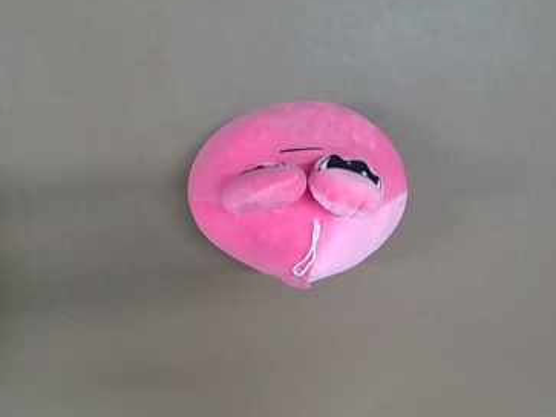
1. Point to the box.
Box not visible.
2. Locate the toy with one point.
297,193
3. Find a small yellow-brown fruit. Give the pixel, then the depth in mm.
No small yellow-brown fruit visible.
